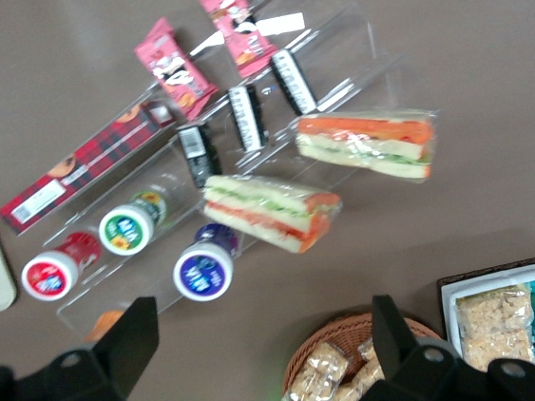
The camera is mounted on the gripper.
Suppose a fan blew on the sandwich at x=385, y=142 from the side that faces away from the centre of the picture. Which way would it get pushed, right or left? left
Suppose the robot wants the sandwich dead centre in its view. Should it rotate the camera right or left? right
